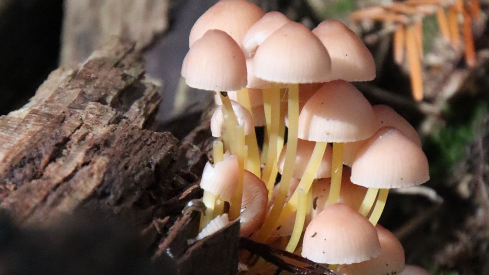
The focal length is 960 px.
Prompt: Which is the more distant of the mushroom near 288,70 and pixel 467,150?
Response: Pixel 467,150

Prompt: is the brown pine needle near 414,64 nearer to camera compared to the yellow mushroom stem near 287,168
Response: No

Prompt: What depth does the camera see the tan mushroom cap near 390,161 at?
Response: 173 millimeters

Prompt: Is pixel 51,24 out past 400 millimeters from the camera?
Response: No

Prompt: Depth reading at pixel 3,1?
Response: 308 millimeters

